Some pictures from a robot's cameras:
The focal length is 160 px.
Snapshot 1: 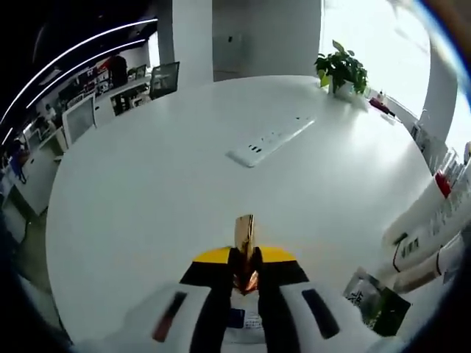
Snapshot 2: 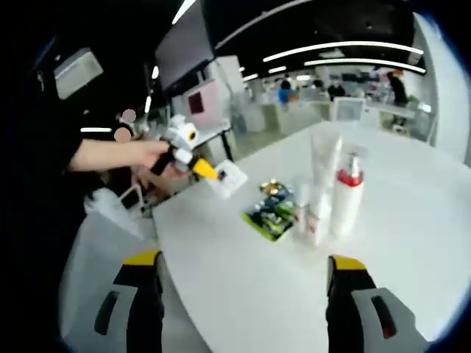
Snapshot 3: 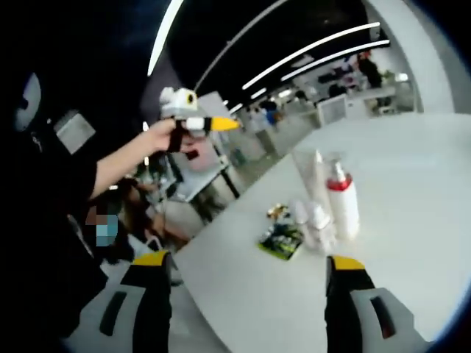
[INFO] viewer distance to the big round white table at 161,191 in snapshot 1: 203mm
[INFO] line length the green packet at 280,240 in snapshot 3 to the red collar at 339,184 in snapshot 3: 194mm
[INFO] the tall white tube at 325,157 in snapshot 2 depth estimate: 212mm
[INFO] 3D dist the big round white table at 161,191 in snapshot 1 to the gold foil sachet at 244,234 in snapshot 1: 147mm
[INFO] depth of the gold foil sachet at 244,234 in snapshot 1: 115mm
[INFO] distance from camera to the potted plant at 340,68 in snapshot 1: 546mm
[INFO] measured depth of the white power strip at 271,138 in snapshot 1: 299mm
